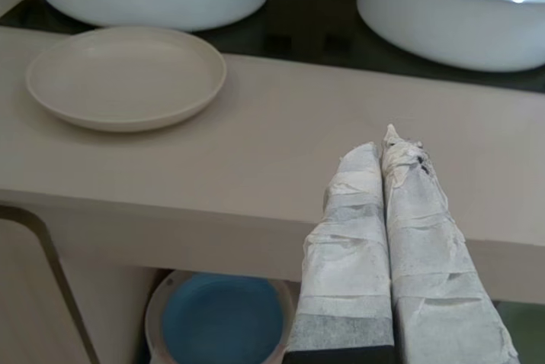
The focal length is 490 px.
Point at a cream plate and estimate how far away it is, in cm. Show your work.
Position in the image: (126, 78)
Edges: (27, 79), (224, 79)
Size in the image = 224 - 27 = 197 px
Physical size ≈ 19.3 cm
Distance = focal length * physical size / size in the image = 490 * 19.3 / 197 = 48.0 cm
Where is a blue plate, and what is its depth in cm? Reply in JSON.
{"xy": [221, 314], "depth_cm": 79.1}
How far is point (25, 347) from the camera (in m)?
0.540
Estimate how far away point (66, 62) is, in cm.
52.8
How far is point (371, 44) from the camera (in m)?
0.661
